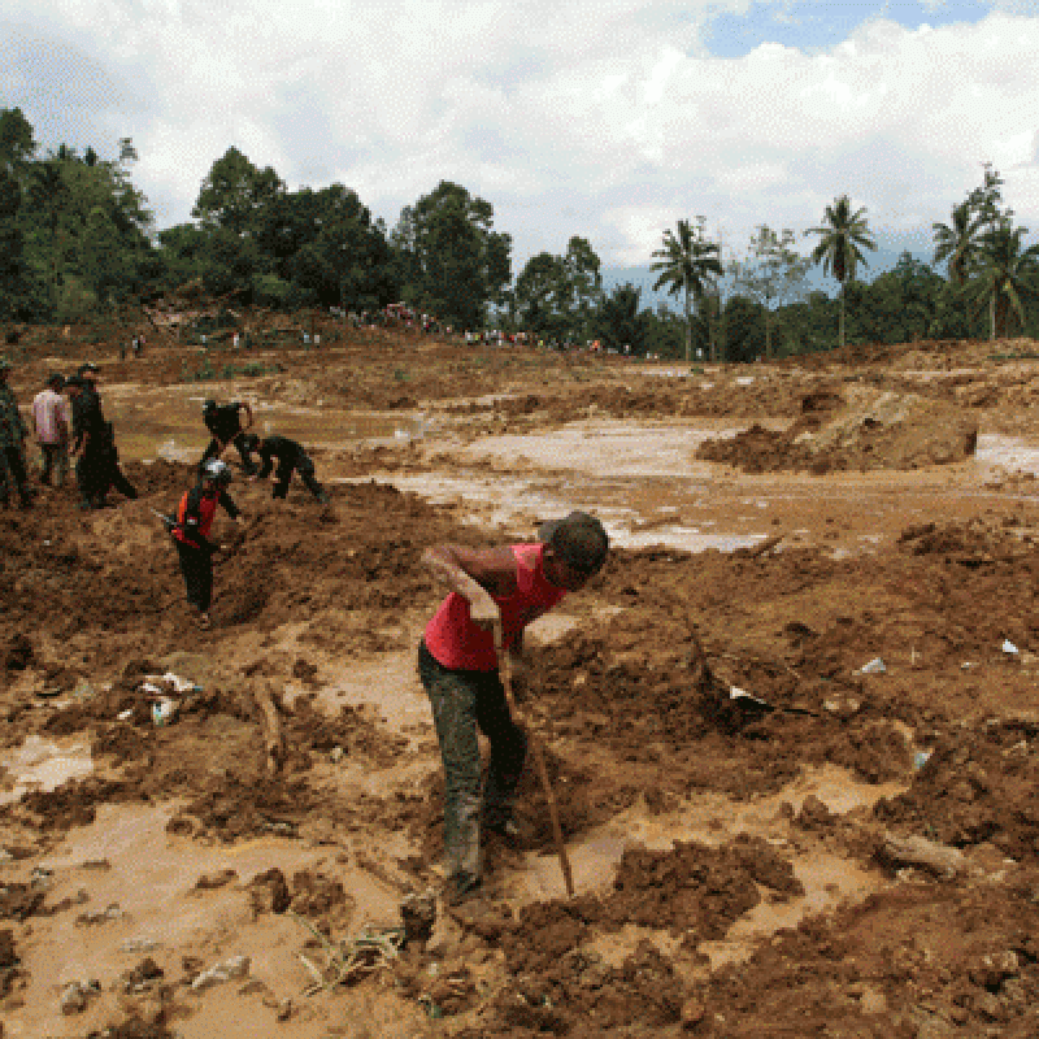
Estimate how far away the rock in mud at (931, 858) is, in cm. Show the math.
Opposite edges: (882, 840), (968, 868)
Physical size ~ 35.0 cm
Apparent size = sqrt((968 - 882)**2 + (868 - 840)**2) = 90 px
Focal length ~ 930 px
Depth = focal length * physical size / apparent size = 930 * 35.0 / 90 = 361.7 cm
